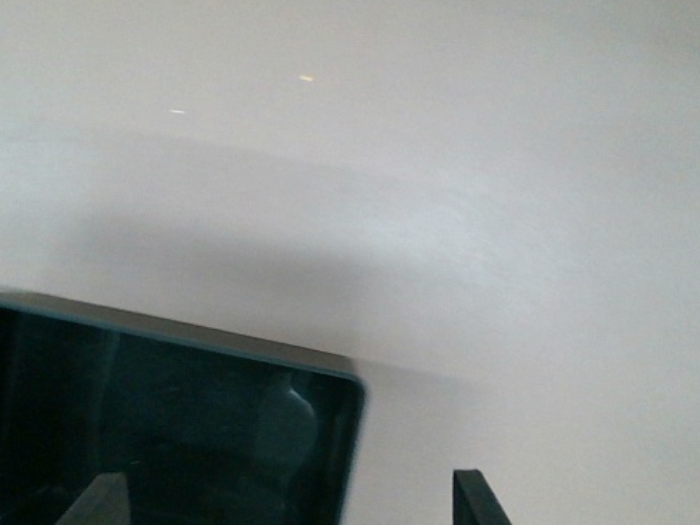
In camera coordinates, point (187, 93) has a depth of 18.5 inches.
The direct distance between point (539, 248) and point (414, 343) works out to 5.1 inches.
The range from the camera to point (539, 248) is 18.1 inches.
